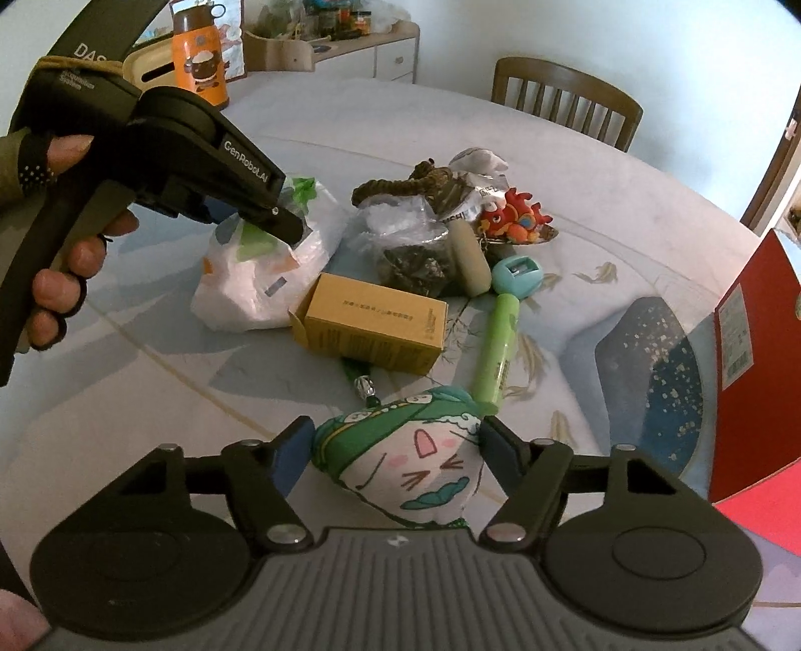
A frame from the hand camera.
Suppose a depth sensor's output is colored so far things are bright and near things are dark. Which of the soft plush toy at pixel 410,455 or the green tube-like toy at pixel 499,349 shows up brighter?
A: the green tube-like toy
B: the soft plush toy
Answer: A
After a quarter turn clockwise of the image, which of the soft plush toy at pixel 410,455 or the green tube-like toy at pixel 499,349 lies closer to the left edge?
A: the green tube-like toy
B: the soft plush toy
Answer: B
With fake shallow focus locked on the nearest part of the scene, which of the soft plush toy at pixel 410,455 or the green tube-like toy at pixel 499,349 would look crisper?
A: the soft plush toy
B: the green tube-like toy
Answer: A
